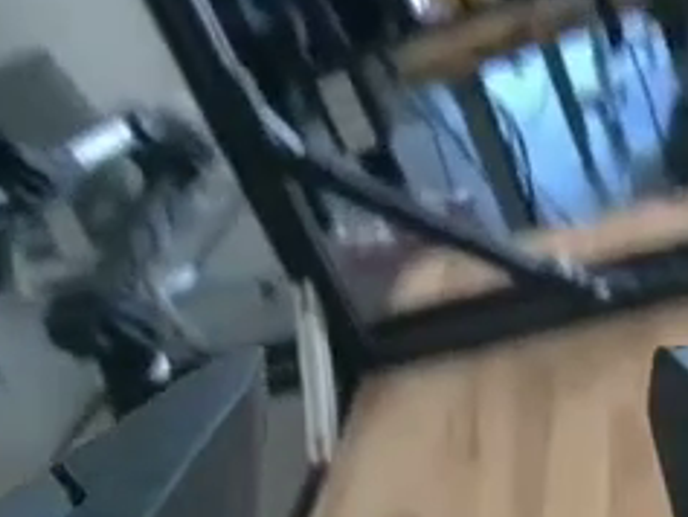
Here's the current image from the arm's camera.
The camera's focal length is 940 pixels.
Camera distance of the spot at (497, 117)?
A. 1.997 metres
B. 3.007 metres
A
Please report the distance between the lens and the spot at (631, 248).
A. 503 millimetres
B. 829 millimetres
B
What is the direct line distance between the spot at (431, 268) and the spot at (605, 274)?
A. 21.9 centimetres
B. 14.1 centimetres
A
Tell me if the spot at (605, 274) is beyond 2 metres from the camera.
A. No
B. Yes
A
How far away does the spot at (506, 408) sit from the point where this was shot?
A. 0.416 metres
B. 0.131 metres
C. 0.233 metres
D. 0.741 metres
D
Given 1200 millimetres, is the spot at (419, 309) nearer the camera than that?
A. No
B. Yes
B
